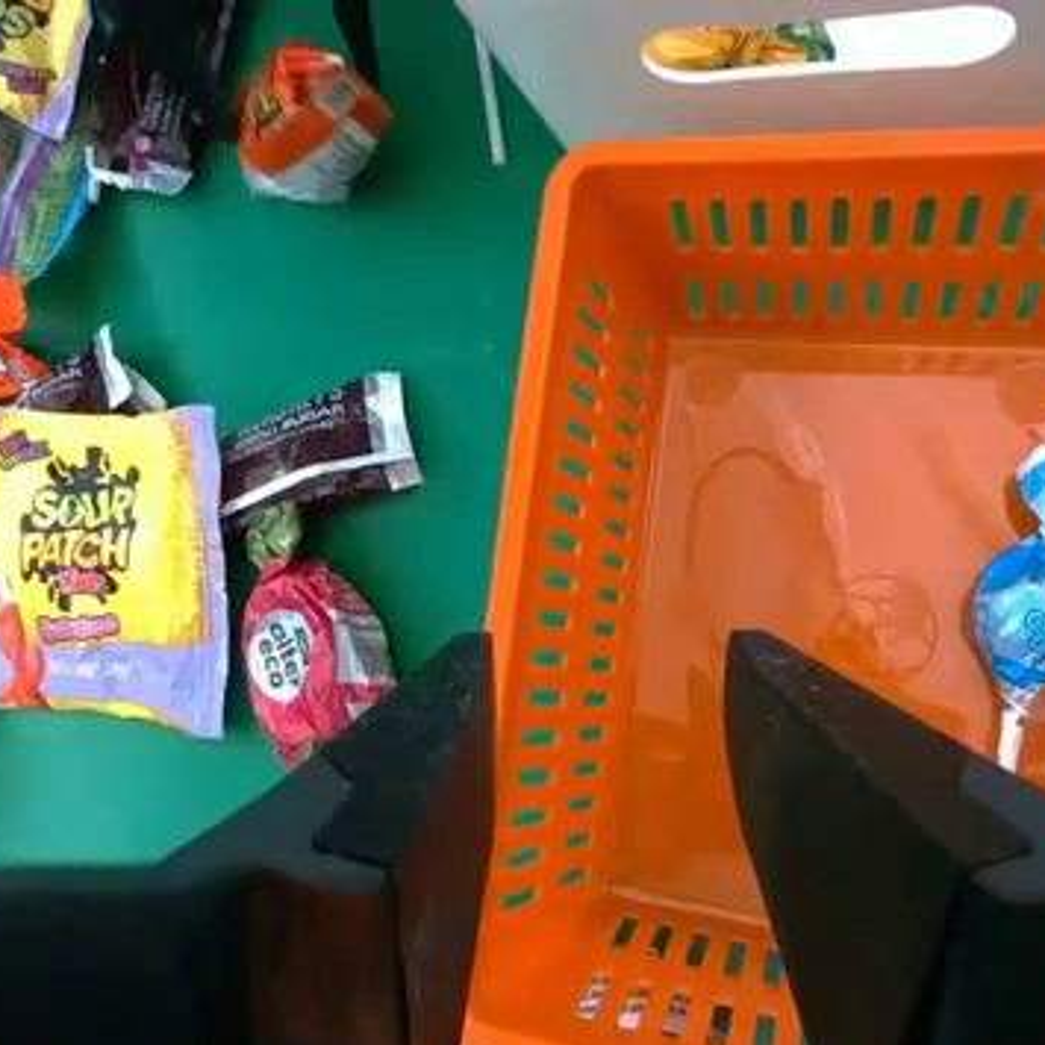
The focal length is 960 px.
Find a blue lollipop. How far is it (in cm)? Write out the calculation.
Pixel: (1028, 601)
Endpoints: (1033, 708), (1039, 446)
Size in pixels = sqrt((1039 - 1033)**2 + (708 - 446)**2) = 262 px
True size ~ 4.9 cm
Depth = focal length * true size / size in pixels = 960 * 4.9 / 262 = 18.0 cm
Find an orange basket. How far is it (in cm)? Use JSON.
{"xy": [551, 531], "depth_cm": 17.2}
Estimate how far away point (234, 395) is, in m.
0.251
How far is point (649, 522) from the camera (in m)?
0.208
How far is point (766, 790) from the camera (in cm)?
9.3
